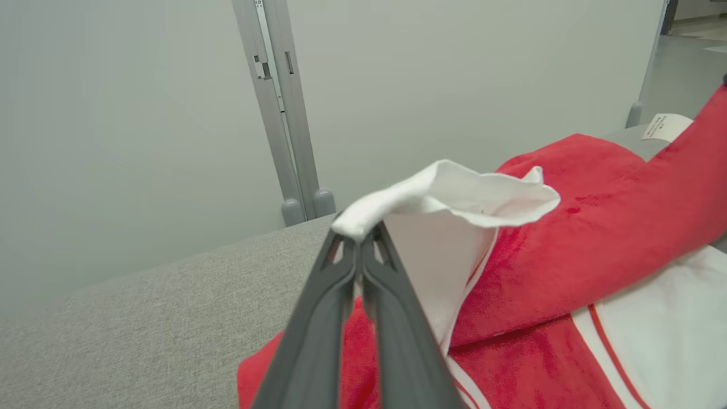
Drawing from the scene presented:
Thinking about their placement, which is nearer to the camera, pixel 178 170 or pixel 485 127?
pixel 178 170

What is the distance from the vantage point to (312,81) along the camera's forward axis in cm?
57.1

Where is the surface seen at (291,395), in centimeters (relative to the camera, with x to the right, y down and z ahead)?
(-1.2, 3.2, 5.4)

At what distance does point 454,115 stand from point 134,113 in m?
0.594

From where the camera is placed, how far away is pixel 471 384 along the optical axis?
17.1cm

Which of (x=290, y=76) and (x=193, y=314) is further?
(x=290, y=76)

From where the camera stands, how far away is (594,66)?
0.821 m

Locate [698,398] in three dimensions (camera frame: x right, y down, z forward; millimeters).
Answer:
(161, 93, 157)

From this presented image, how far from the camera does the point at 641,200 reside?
0.789ft

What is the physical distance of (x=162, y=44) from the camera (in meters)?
0.460

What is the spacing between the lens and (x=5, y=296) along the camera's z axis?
514 mm

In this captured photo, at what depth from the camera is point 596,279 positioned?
0.640 feet

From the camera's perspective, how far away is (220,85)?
1.689 ft

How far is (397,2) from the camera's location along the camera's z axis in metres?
0.569

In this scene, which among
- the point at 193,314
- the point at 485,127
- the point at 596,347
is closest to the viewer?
the point at 596,347

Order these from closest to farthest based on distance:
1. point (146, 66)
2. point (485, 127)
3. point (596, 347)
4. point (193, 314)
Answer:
point (596, 347) → point (193, 314) → point (146, 66) → point (485, 127)

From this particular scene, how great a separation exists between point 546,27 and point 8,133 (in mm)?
980

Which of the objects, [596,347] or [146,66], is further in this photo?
[146,66]

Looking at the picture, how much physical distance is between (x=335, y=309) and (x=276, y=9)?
0.553m

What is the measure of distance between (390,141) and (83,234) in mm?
579

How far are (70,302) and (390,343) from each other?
348mm

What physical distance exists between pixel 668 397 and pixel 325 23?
1.912ft

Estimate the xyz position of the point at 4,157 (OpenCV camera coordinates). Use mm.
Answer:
(-520, -68, 437)
